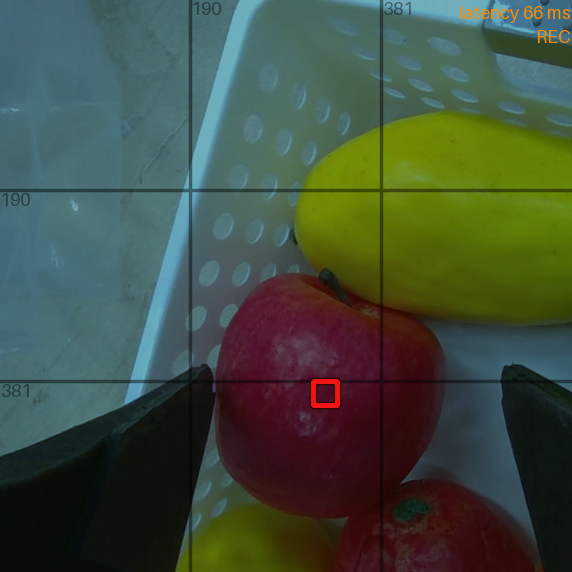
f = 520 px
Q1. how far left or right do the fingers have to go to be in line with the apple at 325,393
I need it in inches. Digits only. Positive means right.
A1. -0.3

